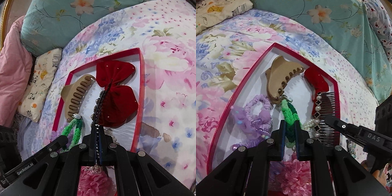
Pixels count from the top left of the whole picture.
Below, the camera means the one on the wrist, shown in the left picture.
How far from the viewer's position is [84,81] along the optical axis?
0.20m

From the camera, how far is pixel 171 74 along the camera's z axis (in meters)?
0.11

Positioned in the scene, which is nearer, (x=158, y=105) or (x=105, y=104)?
(x=158, y=105)

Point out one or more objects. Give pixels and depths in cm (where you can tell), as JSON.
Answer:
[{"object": "pink quilt", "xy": [2, 75]}, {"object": "red velvet bow", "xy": [116, 93], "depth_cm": 14.3}, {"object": "floral bedspread", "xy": [177, 63]}]

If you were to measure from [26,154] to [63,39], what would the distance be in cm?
71.7

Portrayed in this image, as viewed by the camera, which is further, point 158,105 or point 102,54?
point 102,54

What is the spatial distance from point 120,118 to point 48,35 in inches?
20.68

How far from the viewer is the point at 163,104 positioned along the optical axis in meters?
0.10

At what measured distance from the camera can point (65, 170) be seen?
0.05m

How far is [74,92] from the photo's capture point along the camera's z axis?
0.680 ft

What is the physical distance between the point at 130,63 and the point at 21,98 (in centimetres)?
58.6

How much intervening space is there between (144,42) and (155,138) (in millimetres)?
192

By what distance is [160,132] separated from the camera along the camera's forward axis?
9.7 centimetres

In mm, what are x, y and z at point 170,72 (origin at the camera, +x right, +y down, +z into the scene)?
(113, -42, 110)

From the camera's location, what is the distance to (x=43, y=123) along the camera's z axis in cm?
35.5

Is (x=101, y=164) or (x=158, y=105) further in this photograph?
(x=158, y=105)

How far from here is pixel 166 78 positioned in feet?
0.36

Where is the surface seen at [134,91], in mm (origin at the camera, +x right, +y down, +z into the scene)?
(60, -11, 142)
